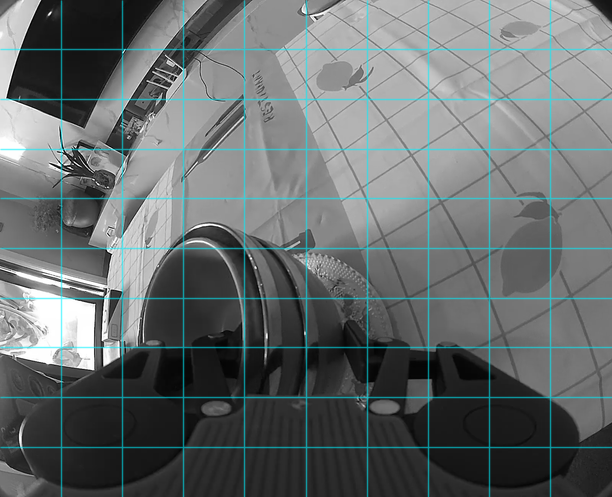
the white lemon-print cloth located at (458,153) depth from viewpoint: 16.8 cm
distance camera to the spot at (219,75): 115.3 cm
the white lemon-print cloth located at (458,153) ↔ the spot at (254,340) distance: 17.7 cm
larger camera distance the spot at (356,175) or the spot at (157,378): the spot at (356,175)
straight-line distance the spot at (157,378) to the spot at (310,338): 5.6 cm
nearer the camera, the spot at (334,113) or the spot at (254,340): the spot at (254,340)
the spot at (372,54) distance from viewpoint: 24.2 cm
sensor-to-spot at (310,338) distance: 10.3 cm
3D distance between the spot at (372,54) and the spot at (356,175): 15.4 cm
